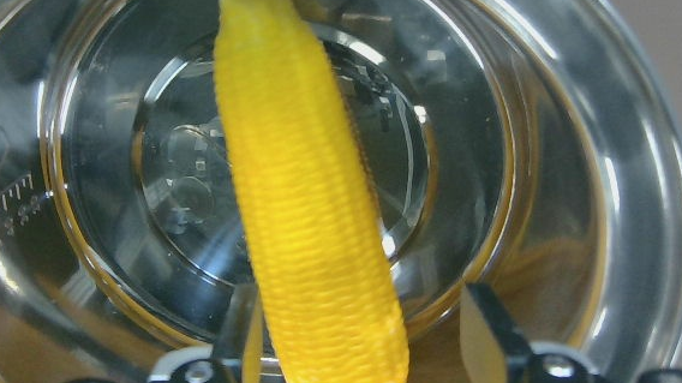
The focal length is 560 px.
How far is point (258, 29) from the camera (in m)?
0.180
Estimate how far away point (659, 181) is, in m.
0.143
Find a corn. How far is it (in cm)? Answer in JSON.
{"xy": [300, 174], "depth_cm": 18.6}
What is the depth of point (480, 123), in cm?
22.5
